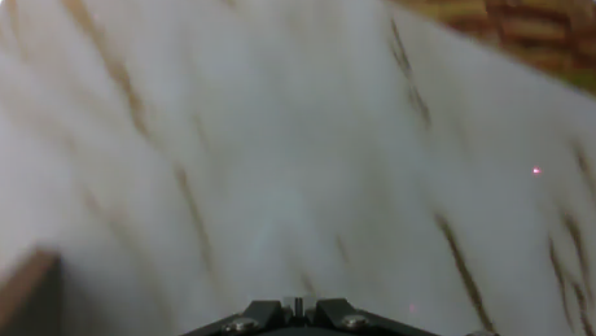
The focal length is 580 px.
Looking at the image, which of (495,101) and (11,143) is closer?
(495,101)

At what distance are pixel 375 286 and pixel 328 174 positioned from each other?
0.079m

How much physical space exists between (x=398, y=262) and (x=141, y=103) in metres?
0.200

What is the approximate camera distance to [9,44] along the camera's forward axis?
0.398 metres

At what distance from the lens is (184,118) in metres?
0.391

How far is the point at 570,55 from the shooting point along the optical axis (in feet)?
1.216

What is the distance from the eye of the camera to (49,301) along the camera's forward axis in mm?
401

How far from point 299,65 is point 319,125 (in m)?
0.042

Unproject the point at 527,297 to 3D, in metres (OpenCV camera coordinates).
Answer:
(0.148, 0.083, 0.379)

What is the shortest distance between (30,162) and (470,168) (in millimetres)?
293

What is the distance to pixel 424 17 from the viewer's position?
1.238 feet

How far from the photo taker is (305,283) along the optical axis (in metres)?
0.389

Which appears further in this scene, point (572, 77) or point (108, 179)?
point (108, 179)

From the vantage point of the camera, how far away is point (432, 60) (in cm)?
37.8

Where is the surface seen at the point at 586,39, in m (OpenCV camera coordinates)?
(0.184, -0.082, 0.369)

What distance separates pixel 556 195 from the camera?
0.375m

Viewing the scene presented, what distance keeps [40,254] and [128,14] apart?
0.167 meters

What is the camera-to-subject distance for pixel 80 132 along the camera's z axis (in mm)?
397

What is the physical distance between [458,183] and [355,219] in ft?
0.232

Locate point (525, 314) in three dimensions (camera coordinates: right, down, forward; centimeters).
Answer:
(14.6, 9.4, 37.9)
